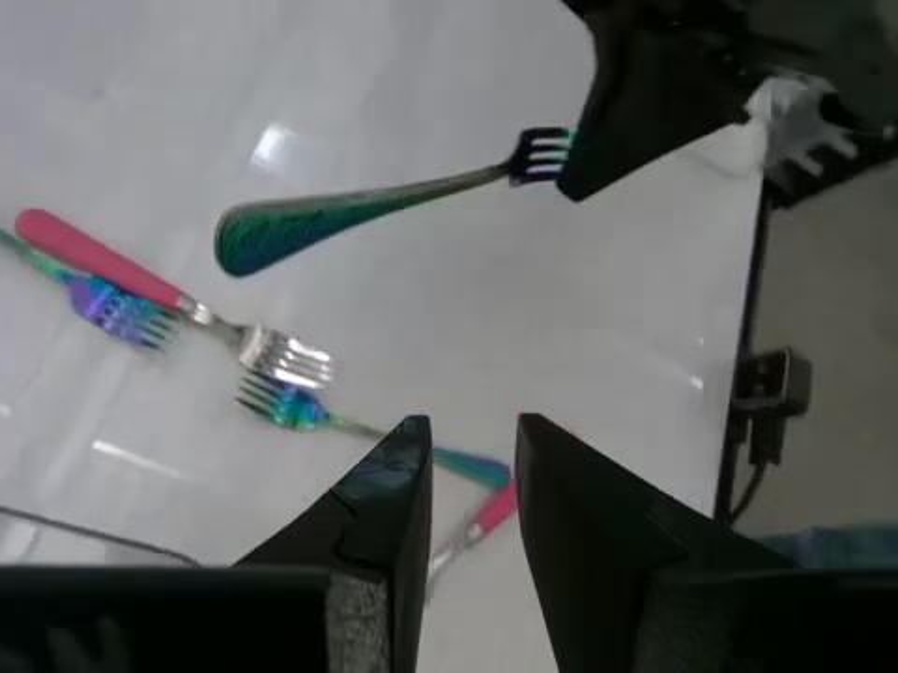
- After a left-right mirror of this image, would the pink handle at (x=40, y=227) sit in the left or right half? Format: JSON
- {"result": "right"}
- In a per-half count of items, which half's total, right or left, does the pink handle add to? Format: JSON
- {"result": "left"}
